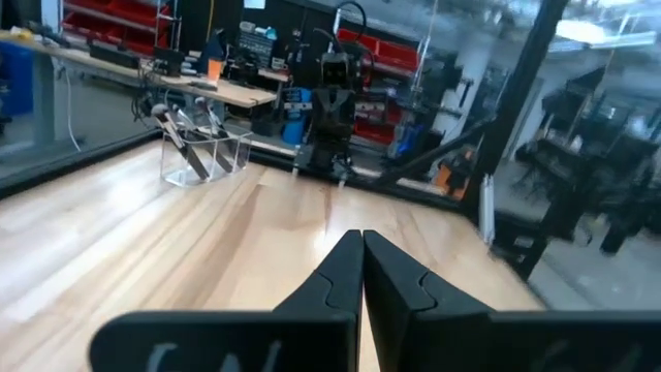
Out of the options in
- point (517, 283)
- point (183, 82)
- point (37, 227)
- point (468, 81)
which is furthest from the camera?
point (468, 81)

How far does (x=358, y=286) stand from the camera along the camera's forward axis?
0.069 metres

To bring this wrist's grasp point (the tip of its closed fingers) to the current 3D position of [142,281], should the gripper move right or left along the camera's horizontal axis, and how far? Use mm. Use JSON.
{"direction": "left", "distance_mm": 201}

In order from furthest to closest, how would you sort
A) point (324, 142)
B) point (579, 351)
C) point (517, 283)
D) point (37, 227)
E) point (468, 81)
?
1. point (468, 81)
2. point (324, 142)
3. point (517, 283)
4. point (37, 227)
5. point (579, 351)

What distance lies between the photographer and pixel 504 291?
1.669 feet

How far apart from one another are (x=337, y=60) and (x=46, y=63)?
2.681 m

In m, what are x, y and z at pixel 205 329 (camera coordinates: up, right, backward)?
(-0.015, -0.014, -0.035)

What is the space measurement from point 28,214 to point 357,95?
18.88 inches

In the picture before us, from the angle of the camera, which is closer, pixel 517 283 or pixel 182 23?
pixel 517 283

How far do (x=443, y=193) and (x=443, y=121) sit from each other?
325.0 cm

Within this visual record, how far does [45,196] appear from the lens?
1.383 feet

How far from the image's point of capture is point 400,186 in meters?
0.819

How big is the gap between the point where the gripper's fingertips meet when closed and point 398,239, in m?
0.493

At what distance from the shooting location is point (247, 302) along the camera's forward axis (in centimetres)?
34.5

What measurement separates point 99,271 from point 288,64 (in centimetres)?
400.5

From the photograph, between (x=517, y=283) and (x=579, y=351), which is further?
(x=517, y=283)

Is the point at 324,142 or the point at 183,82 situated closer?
the point at 324,142

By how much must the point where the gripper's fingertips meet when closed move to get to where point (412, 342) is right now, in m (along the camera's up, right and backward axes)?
(-0.008, 0.004, 0.050)

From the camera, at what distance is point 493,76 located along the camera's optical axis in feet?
13.050

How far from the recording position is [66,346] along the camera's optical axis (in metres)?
0.250

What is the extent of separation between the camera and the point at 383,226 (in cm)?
61.7

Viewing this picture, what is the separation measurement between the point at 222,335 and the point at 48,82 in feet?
10.191

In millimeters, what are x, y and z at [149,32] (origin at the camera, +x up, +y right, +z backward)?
(1898, -2233, -4019)

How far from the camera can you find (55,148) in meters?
2.284

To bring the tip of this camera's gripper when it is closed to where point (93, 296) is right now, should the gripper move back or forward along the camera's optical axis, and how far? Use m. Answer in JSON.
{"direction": "forward", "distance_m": 0.189}

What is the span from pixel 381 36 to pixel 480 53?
3.955ft

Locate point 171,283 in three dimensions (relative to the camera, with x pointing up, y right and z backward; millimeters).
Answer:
(-97, -165, -340)
